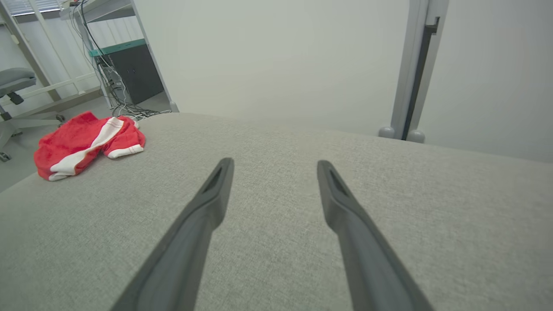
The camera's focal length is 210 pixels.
Estimate how far the pale wall near (281, 55) lies from pixel (208, 122) in the physical scene. Answer in mm. 318 millimeters
Pixel (60, 24) to pixel (464, 180), how far in mm? 3380 millimeters
Can you tell how far the pale wall near (281, 55) is from the camera in mm? 629 millimeters
Pixel (208, 122) is how far from the camera in mm? 475 millimeters
Tell me how far it is between pixel (230, 223) and pixel (132, 215). Answer in mm. 124 millimeters
Tell me the distance between the camera and pixel (363, 132). Answer in mm. 617 millimeters
nearer the camera? pixel (230, 223) or pixel (132, 215) pixel (230, 223)
What's the camera depth reading for pixel (46, 102) in mm? 2153 millimeters
